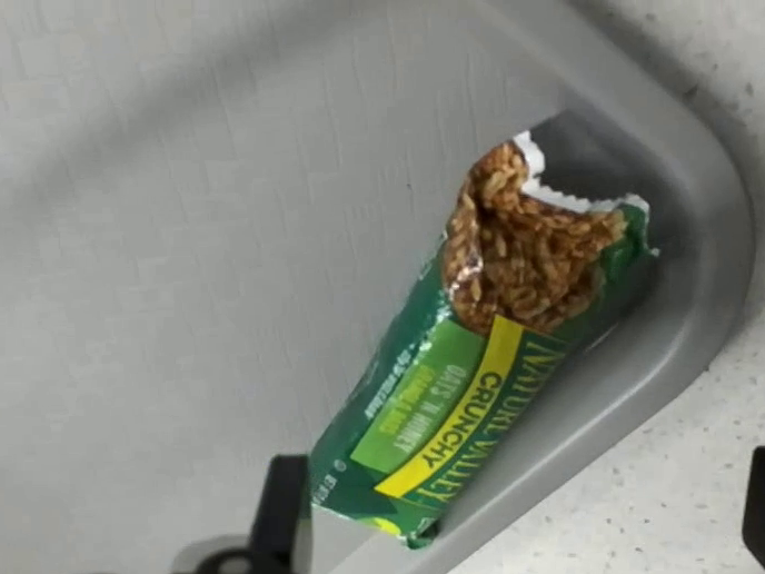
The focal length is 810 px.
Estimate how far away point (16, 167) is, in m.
0.196
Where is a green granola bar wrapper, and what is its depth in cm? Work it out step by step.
Location: (539, 246)
Opposite edges: (404, 307), (541, 388)
Apparent size = √((541 - 404)² + (388 - 307)²) = 159 px
Physical size ≈ 3.9 cm
Distance = focal length × physical size / apparent size = 810 × 3.9 / 159 = 19.9 cm
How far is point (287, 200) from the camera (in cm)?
19.8
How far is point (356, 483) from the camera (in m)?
0.224
